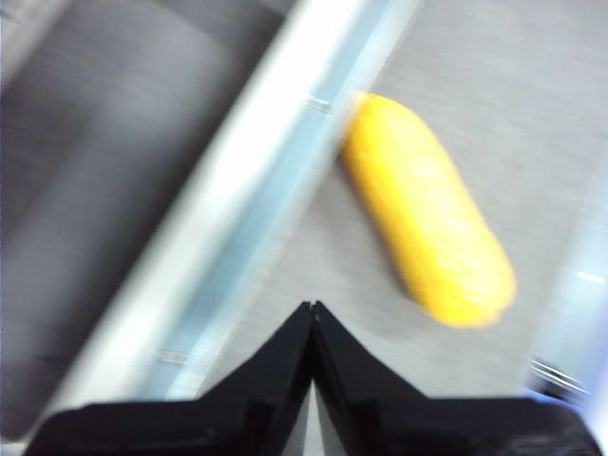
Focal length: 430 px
sideways offset of the bumpy yellow fruit from fingertips (m; use signs: + is right) ... 0.071
the bumpy yellow fruit depth along approach from the gripper tips (m) ... 0.094
